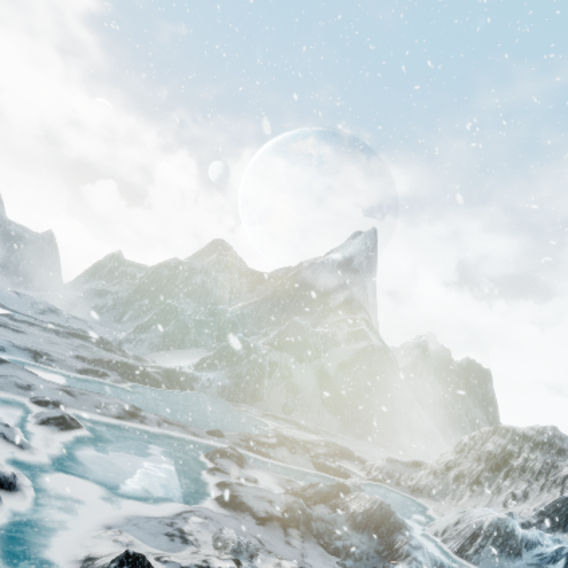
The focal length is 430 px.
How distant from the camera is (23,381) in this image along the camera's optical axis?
12895 millimetres

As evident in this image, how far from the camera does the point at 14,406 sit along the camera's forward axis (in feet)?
37.2

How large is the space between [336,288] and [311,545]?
194ft

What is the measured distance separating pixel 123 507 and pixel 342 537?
13.7 feet

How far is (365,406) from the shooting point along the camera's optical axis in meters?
42.1

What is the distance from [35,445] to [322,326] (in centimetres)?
4782

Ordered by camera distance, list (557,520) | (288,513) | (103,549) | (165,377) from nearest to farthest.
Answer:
(103,549) → (288,513) → (557,520) → (165,377)

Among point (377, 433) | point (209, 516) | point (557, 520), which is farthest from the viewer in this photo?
point (377, 433)

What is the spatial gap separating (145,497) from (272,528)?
2.56 m

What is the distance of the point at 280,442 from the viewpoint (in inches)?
679

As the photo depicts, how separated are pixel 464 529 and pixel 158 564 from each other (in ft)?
35.1

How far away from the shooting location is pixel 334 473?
56.2 ft

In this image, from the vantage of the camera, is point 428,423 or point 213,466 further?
point 428,423

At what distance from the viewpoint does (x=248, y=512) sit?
829 cm

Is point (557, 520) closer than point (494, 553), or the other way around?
point (494, 553)

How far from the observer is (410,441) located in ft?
136

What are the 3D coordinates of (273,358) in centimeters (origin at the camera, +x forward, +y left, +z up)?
(4491, 102, -813)

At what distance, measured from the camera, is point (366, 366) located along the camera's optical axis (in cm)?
4560

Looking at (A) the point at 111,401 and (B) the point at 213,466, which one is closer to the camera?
(B) the point at 213,466

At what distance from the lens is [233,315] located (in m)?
58.6

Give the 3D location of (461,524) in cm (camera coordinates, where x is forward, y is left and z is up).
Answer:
(1271, -545, -745)

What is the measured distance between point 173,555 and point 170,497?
12.3 ft

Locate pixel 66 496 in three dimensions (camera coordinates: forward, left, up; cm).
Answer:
(686, 353, -349)
